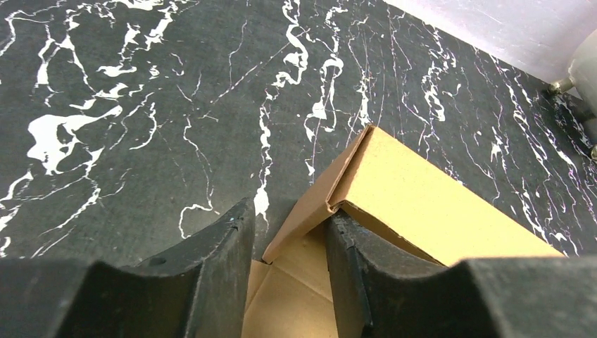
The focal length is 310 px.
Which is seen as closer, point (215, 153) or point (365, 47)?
point (215, 153)

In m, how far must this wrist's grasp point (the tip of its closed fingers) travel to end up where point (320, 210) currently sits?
0.031

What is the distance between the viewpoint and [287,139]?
238 millimetres

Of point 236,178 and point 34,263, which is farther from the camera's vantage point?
point 236,178

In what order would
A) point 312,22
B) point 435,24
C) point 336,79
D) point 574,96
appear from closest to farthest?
point 336,79
point 312,22
point 435,24
point 574,96

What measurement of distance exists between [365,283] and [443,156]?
27.1cm

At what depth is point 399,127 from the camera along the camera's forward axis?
0.298 metres

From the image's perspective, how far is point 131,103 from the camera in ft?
0.662

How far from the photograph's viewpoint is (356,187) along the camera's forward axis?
4.59 inches

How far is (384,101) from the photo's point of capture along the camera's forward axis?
1.014ft

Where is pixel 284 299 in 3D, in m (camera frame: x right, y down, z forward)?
(-0.005, 0.074, 0.177)

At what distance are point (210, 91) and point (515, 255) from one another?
0.700ft

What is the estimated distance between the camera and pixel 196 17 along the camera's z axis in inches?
10.45

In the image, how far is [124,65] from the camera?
0.214 m

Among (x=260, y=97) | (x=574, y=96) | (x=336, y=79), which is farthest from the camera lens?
(x=574, y=96)

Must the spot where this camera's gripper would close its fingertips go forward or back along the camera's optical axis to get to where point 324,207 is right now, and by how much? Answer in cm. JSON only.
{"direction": "back", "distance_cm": 3.0}

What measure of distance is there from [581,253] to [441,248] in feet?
1.030

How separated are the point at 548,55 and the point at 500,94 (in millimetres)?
165

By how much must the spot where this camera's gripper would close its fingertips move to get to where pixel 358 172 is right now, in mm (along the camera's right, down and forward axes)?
(28, -17, -28)

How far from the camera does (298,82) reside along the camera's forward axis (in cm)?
27.4

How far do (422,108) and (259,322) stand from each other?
274mm

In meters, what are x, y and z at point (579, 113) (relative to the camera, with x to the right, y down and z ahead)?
(0.476, -0.098, 0.499)

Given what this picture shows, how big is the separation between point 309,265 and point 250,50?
0.191m

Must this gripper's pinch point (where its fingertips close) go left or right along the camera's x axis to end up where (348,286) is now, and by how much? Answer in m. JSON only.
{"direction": "right", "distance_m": 0.019}

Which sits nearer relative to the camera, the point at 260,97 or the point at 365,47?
the point at 260,97

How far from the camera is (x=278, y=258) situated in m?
0.186

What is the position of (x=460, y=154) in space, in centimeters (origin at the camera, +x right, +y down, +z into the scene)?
(17.4, -1.8, 31.5)
